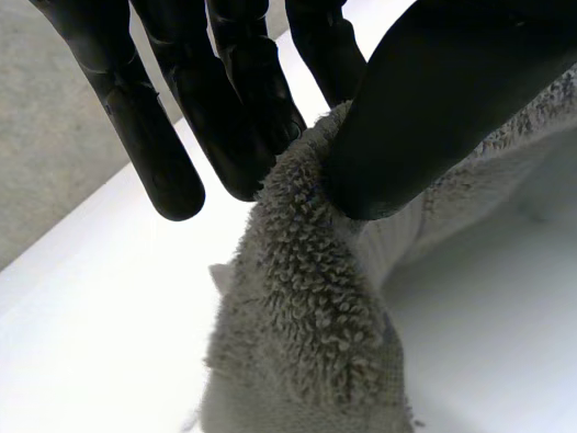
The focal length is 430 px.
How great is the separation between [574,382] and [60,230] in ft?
2.423

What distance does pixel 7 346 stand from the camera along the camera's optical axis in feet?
1.805

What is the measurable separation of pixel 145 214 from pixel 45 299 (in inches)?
6.77

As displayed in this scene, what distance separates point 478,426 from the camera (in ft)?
0.770

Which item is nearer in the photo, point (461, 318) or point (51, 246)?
point (461, 318)

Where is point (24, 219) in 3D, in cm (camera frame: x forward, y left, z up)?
(73.7, 44.7, -0.5)

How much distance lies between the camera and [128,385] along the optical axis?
388 millimetres

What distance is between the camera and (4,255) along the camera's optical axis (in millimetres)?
739

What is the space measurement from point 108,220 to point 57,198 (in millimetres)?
166

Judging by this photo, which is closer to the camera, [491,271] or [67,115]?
[491,271]

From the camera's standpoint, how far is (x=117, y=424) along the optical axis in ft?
1.194

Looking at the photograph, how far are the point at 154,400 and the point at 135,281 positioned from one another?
16.9cm

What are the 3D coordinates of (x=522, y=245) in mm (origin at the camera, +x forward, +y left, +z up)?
(287, -159, -19)

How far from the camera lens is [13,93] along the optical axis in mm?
673

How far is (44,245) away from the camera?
0.726 meters

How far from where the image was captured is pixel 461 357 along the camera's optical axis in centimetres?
26.2

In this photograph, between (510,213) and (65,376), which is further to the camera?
(65,376)
